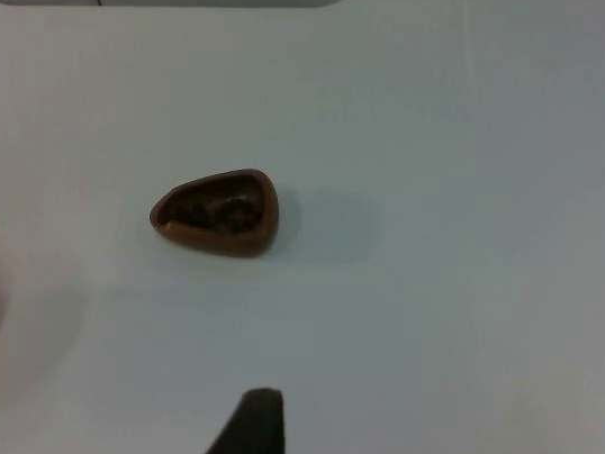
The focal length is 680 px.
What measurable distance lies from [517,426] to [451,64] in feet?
1.188

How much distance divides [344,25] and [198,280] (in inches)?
13.29

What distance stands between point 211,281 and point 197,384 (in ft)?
0.270

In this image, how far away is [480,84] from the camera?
0.621m

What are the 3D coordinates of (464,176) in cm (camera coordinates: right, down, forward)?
(12.9, -4.0, 54.4)

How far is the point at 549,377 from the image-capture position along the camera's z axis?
422 mm

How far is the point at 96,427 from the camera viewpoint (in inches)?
16.39

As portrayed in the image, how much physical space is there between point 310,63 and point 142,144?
180 millimetres

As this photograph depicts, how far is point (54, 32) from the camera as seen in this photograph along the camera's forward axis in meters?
0.710

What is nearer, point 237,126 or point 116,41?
point 237,126

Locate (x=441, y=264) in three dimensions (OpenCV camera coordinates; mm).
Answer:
(99, 27, 486)

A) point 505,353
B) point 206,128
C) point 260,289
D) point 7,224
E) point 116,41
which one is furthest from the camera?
point 116,41

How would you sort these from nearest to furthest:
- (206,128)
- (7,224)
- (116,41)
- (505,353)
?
(505,353) < (7,224) < (206,128) < (116,41)

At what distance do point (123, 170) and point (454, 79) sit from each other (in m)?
0.305

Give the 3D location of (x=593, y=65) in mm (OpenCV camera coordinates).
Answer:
(264, -147, 631)

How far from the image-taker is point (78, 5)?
771 mm

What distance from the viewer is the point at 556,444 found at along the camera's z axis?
393 mm

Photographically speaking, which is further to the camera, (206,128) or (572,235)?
(206,128)

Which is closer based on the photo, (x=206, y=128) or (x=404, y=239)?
(x=404, y=239)

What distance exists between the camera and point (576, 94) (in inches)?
23.77

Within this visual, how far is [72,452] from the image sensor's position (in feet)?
1.334

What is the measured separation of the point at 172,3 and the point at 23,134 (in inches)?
9.71

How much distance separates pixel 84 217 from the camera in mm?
535
